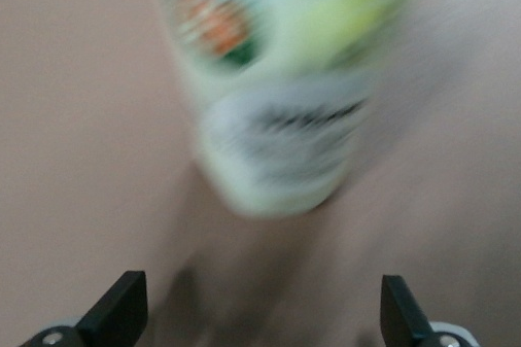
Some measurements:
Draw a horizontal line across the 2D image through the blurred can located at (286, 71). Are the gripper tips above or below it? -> In the 2D image, the gripper tips are below the blurred can located at (286, 71).
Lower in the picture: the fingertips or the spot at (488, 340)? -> The spot at (488, 340) is lower in the picture.
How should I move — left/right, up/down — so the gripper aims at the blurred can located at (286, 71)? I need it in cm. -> Move the gripper 1.0 cm right and 8.7 cm up.
